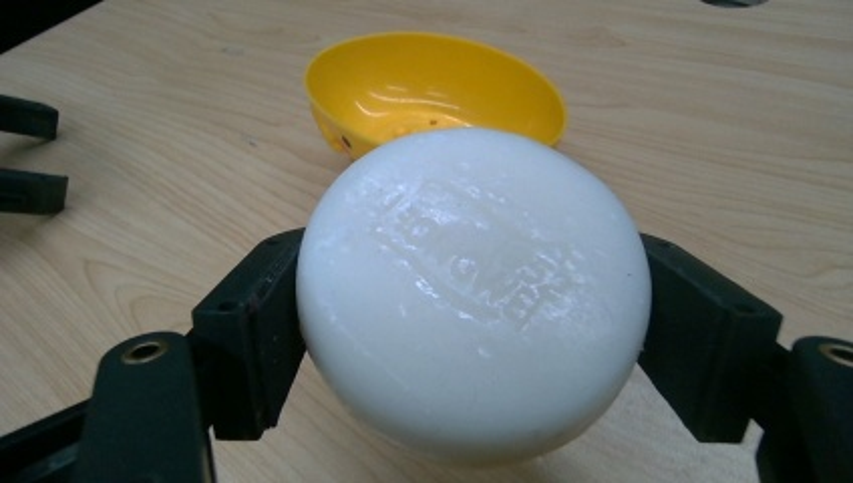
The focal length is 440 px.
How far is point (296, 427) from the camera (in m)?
0.160
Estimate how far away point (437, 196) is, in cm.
7.9
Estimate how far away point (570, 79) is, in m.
0.265
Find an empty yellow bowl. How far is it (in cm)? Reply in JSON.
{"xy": [433, 85], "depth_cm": 21.4}
